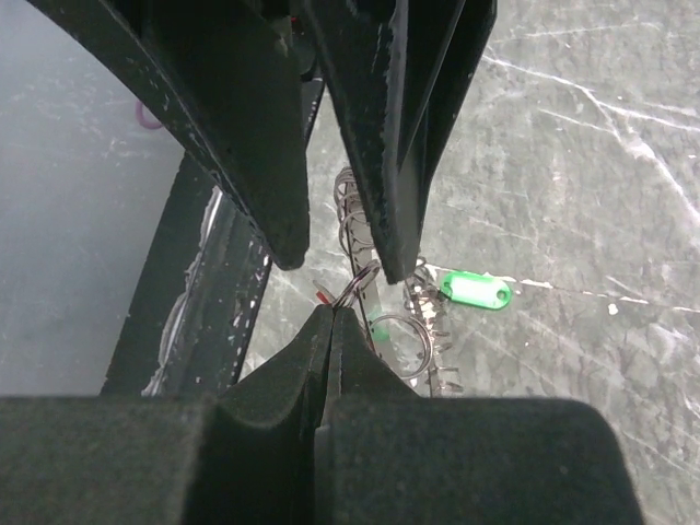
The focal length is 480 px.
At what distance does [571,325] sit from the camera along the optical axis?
1.049ft

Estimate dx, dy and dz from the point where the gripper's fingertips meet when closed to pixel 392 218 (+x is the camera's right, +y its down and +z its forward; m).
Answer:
(0.015, -0.029, -0.034)

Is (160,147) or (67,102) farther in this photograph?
(67,102)

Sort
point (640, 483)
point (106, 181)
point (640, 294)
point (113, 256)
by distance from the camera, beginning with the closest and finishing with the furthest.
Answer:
point (640, 483)
point (640, 294)
point (113, 256)
point (106, 181)

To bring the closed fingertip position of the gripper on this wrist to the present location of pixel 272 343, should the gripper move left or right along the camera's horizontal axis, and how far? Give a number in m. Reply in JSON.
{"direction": "left", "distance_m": 0.055}

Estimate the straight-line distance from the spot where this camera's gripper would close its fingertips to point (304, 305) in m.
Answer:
0.229

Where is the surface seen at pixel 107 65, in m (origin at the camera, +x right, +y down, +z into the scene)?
(-0.053, -0.043, 0.102)

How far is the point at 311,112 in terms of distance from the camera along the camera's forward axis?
0.427m

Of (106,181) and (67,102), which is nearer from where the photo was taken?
(106,181)

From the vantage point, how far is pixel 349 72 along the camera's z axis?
3.49 inches

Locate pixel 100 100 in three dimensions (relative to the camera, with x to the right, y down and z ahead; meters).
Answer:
(-0.267, -0.173, 0.503)

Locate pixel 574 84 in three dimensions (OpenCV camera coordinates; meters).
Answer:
(0.177, -0.140, 0.370)

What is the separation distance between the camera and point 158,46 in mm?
95

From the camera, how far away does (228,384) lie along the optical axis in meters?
0.372

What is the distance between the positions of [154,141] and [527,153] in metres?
0.345

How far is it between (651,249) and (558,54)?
0.575 feet

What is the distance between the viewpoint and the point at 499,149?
0.371 m

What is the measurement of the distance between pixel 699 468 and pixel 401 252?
0.910 ft

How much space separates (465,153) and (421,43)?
285 millimetres

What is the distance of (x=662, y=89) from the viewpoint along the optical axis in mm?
350

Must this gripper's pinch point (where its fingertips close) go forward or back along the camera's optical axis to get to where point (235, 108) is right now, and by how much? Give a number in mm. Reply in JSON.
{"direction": "back", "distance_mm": 33}

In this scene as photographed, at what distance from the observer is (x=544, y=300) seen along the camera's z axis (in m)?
0.329

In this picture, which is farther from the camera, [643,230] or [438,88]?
[643,230]

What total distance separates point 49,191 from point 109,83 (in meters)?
0.132

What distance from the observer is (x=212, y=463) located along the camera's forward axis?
3.5cm

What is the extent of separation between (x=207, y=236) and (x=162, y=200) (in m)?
0.066

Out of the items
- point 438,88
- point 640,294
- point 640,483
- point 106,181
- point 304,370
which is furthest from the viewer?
point 106,181
